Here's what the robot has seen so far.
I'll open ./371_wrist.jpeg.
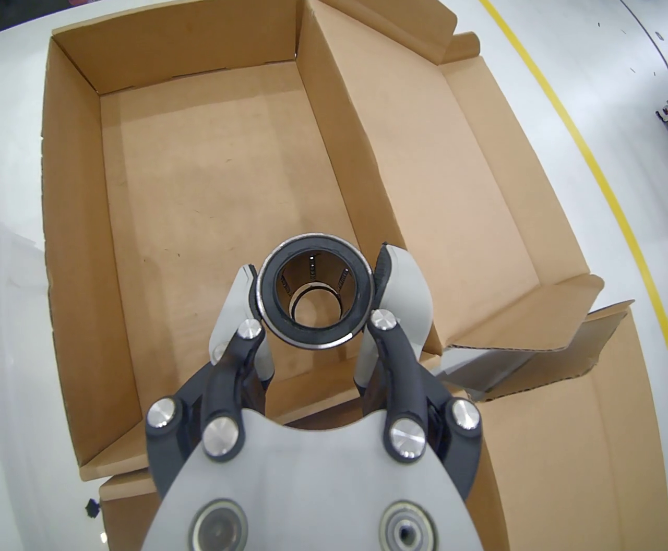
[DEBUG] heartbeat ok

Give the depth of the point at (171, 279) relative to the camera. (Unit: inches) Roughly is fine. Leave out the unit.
8
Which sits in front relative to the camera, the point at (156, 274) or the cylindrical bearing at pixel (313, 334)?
cylindrical bearing at pixel (313, 334)
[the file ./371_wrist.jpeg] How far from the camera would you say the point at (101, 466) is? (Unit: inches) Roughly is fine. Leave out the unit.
5
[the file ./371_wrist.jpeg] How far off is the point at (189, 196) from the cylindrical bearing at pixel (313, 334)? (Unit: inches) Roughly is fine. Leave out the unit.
7
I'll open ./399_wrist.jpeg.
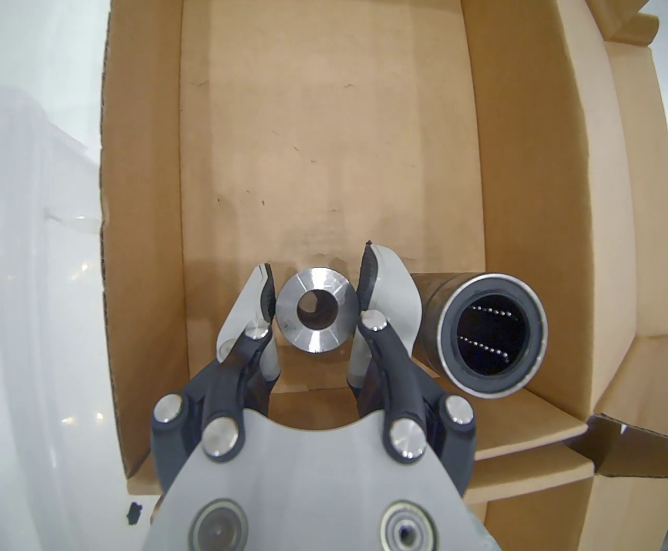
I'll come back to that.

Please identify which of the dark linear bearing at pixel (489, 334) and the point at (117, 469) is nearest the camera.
dark linear bearing at pixel (489, 334)
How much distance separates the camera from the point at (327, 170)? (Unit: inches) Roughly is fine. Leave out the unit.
6
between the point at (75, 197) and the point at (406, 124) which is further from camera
point at (406, 124)
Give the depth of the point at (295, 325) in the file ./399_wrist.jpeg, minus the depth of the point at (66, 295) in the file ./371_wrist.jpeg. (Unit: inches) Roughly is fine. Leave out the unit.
-1
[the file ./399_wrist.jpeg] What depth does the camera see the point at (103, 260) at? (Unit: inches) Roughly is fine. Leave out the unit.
3
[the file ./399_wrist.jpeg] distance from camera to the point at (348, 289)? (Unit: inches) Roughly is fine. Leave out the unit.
5
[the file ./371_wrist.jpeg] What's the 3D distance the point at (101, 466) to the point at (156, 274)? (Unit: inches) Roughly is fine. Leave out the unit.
5
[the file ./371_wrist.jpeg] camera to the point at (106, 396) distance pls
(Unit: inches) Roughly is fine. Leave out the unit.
6
